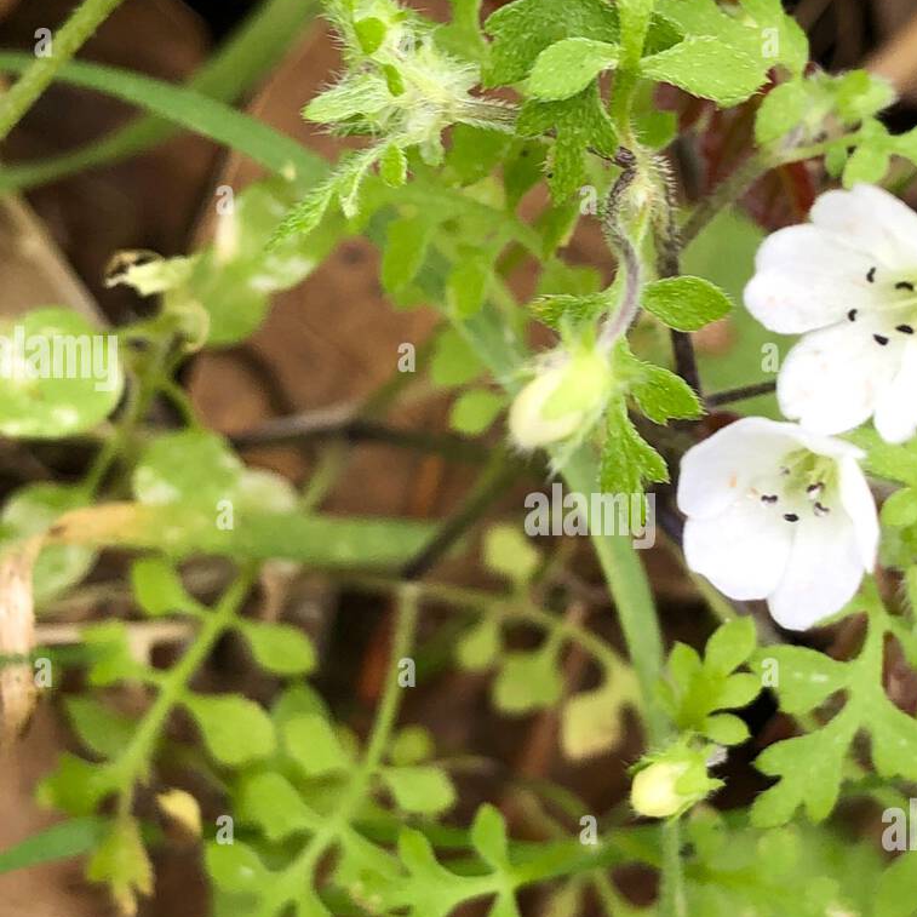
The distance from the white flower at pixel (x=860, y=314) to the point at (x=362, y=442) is 5.0 cm.
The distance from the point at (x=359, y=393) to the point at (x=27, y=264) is 2.3 cm.
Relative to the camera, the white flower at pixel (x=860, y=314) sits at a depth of 10.4 cm.
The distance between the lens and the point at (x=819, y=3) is 15.1 cm.
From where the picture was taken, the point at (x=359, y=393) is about 14.5 cm away.
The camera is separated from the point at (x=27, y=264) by 14.1 cm.
